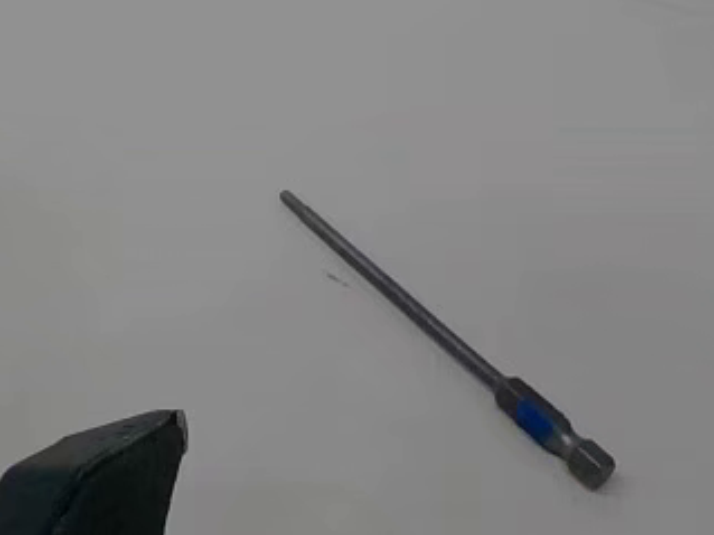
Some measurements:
What is the distance between the camera and the point at (325, 233), in centimetres? Format: JSON
Answer:
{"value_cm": 20.3}
I'm trying to figure out if the point at (464, 301) or the point at (594, 522) is closer to the camera. Which? Format: JSON
Answer:
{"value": "point at (594, 522)"}
what's the real distance the point at (464, 301) to the point at (325, 233)
[centimetres] Format: JSON
Answer:
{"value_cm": 3.6}
How far is the point at (594, 522) away from the point at (641, 21), in centimetres? Format: JSON
Answer:
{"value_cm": 21.3}
Tell me how far into the scene the point at (399, 276) sits, measured from the camera. [centimetres] Format: JSON
Answer:
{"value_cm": 19.5}
